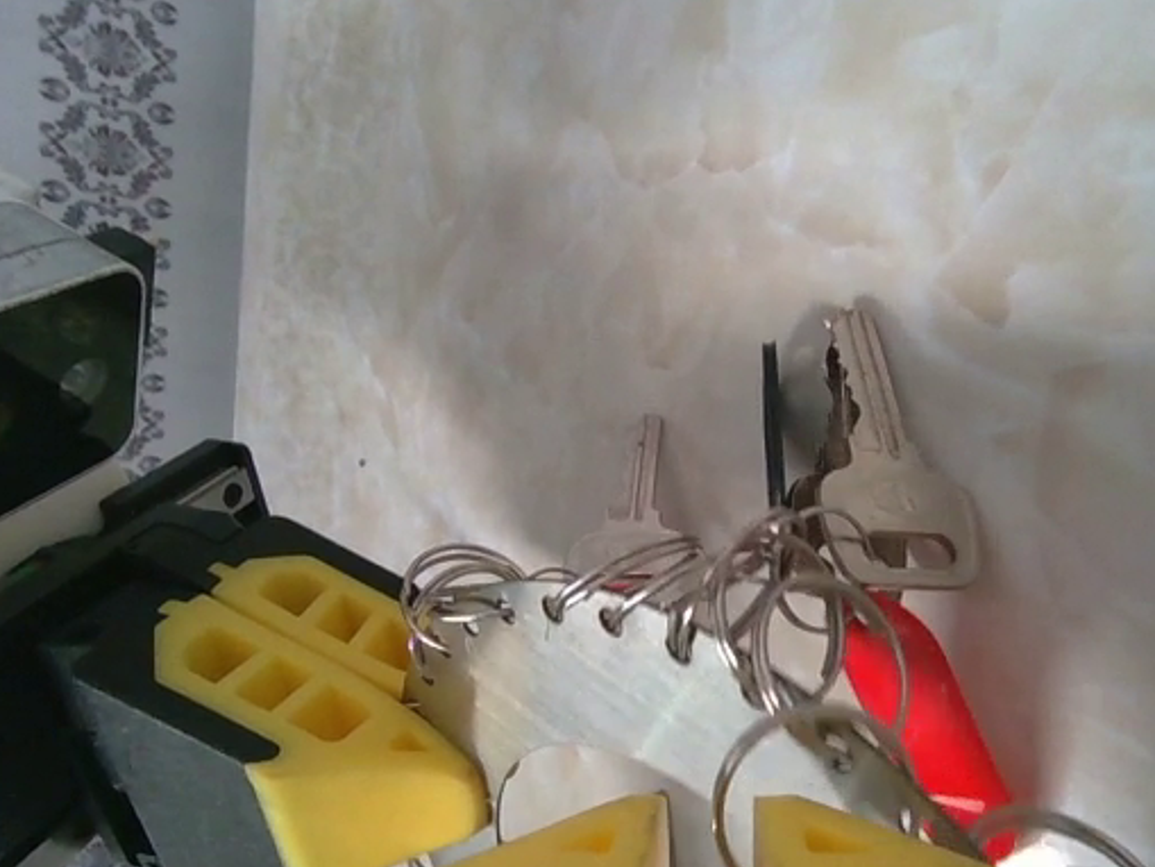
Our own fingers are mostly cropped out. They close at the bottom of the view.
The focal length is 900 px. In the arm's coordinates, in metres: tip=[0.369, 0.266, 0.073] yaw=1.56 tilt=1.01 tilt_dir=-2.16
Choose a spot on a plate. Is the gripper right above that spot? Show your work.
Plate: pixel (584, 677)
Going straight down, the gripper lands at: (1045, 750)
Error right in the picture: about -0.039 m
Error up in the picture: about 0.011 m
Picture right, in the arm's axes = (cos(yaw), sin(yaw)) = (cos(1.56), sin(1.56)) = (0.011, 1.000)
Picture up, in the arm's axes = (-sin(yaw), cos(yaw)) = (-1.000, 0.011)
Move = error right * picture right + error up * picture up = -0.039 * (0.011, 1.000) + 0.011 * (-1.000, 0.011) = (-0.011, -0.039) m
Goal = tip + move = (0.369, 0.266) + (-0.011, -0.039) = (0.358, 0.227) m
Distance to move = sqrt((-0.011)^2 + (-0.039)^2) = 0.041 m
Lined up (within 0.02 m)? 0.041 >= 0.02, so no
